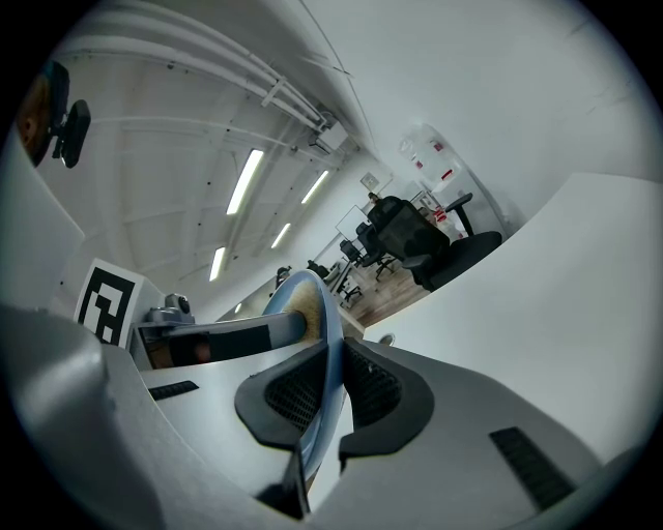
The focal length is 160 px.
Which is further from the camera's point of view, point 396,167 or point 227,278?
point 227,278

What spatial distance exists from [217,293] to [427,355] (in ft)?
17.862

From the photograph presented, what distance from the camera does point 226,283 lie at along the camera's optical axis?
4342 millimetres

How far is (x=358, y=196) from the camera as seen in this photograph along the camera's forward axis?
15.405 ft

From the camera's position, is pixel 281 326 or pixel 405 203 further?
pixel 405 203

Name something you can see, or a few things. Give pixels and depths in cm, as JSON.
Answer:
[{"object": "sponge", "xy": [300, 301], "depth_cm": 14.9}]

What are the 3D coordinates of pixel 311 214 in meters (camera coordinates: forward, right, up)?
(5.122, -0.941, 1.664)

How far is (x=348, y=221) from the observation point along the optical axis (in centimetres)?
499.7

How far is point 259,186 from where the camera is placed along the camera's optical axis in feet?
10.280

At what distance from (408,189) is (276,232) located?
14.698ft

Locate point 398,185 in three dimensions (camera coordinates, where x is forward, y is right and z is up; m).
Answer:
(4.347, 1.804, 2.393)

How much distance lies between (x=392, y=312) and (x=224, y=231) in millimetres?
4254

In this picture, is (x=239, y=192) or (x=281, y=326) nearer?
(x=281, y=326)

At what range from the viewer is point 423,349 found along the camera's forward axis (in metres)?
0.299

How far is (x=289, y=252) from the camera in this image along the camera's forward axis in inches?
224.24

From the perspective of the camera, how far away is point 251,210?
3469 millimetres

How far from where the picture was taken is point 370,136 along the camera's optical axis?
95.36 inches

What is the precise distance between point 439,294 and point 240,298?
5.278m
